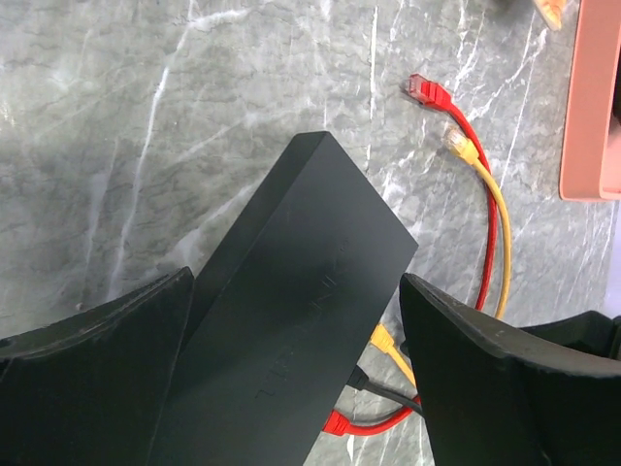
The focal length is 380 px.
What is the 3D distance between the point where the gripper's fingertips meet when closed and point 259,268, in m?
0.021

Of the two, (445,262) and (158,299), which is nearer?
(158,299)

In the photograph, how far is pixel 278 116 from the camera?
7.37 inches

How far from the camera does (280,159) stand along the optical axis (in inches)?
7.42

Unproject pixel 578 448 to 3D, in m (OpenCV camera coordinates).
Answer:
(0.039, 0.031, 0.055)

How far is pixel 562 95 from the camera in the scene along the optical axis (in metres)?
0.400

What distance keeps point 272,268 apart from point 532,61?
335 millimetres

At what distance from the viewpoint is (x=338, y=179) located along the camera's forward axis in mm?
183

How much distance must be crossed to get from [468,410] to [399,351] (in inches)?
7.92

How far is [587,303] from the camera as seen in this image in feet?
1.867

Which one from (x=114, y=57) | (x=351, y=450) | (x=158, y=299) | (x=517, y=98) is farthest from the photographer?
(x=517, y=98)

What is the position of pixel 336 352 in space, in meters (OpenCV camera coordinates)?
(0.014, 0.062, 0.200)

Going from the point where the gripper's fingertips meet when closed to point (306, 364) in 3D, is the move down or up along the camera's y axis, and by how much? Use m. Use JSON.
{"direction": "down", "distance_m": 0.046}

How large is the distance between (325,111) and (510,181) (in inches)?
9.18

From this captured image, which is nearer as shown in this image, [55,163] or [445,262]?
[55,163]

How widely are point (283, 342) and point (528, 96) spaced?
0.331 m

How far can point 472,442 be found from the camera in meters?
0.082

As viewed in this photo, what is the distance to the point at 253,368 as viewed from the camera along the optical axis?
16.8 cm

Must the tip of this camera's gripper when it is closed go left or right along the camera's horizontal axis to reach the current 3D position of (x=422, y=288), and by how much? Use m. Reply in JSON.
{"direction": "right", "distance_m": 0.042}

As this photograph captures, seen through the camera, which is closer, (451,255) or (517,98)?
(451,255)

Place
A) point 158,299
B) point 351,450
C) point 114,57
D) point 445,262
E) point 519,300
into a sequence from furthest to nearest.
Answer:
point 519,300
point 445,262
point 351,450
point 114,57
point 158,299

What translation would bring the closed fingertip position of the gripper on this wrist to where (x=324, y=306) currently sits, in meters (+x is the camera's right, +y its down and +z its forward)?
(0.014, 0.018, 0.040)

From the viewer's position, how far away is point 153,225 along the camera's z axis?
157mm

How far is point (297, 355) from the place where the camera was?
0.600 feet

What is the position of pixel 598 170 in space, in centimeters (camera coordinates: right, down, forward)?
(30.8, -6.9, 40.0)

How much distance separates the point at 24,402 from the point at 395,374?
0.832ft

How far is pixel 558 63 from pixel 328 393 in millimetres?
401
